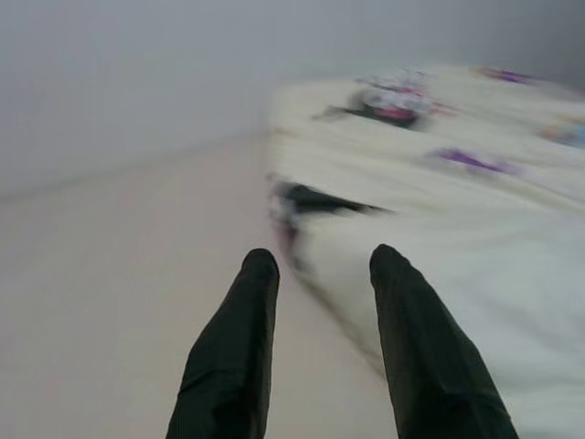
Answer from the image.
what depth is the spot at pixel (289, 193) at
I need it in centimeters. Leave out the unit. 49.3
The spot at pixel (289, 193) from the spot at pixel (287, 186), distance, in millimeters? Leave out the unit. 20
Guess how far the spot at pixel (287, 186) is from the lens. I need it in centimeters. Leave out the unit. 51.0
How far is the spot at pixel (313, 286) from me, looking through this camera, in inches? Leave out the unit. 15.9
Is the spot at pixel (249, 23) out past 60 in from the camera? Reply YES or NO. NO
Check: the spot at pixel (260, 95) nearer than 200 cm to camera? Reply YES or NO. YES
